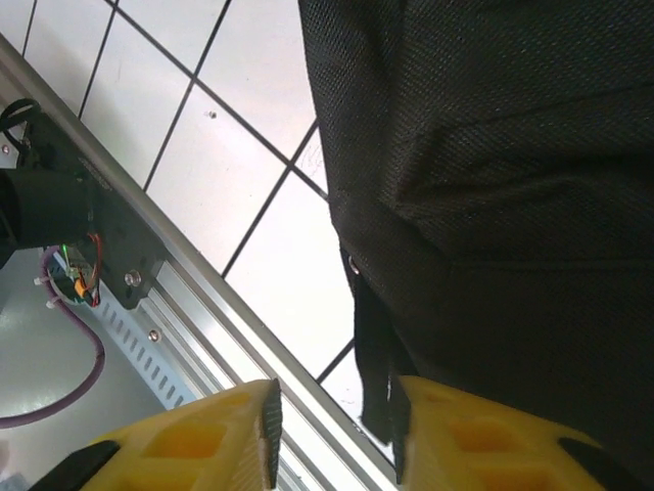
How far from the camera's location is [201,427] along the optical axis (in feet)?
0.231

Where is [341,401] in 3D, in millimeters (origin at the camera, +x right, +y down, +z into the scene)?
(10, 96, 257)

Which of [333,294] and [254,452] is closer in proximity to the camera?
[254,452]

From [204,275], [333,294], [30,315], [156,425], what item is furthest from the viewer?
[30,315]

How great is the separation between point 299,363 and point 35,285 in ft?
1.076

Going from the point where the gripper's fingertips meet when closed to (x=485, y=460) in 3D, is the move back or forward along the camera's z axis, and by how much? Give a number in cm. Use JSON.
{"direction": "back", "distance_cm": 3.6}

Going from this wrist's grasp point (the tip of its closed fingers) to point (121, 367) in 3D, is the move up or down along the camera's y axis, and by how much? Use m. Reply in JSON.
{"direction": "down", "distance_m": 0.075}

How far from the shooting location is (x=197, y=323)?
31.0cm

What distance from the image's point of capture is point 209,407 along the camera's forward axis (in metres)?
0.074

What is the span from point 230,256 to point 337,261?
0.085 m

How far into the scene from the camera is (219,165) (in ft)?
0.911

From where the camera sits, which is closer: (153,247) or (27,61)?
(153,247)

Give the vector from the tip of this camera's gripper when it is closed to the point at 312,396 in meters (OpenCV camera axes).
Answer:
(-0.012, 0.062, 0.172)

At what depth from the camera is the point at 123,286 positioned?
0.334m

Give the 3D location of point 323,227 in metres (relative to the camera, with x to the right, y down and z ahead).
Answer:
(-0.002, -0.013, 0.245)

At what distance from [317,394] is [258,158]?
15.8cm

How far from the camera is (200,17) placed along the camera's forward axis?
26.7 centimetres

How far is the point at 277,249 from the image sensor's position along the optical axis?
0.264 meters

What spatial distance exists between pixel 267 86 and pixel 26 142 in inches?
10.58

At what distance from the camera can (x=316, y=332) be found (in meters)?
0.258

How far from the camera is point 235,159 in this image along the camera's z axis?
270mm

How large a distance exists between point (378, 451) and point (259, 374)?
0.096 meters

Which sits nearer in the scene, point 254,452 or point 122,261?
point 254,452

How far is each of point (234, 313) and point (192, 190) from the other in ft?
0.308

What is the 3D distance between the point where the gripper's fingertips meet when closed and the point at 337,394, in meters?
0.174

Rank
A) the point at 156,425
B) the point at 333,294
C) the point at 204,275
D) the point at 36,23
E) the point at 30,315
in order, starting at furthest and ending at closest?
the point at 30,315 → the point at 36,23 → the point at 204,275 → the point at 333,294 → the point at 156,425

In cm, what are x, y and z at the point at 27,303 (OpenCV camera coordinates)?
(-32.5, 5.8, 43.3)
